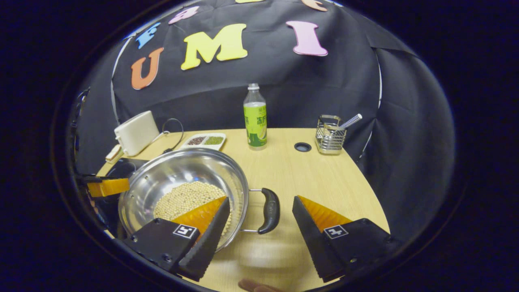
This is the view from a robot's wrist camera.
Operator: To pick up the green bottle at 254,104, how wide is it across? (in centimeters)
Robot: 5.8 centimeters or so.
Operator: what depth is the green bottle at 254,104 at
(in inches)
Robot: The green bottle at 254,104 sits about 12.6 inches away.
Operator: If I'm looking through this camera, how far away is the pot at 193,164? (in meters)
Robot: The pot at 193,164 sits about 0.270 meters away.
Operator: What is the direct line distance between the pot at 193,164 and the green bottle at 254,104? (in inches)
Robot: Looks like 9.0 inches.
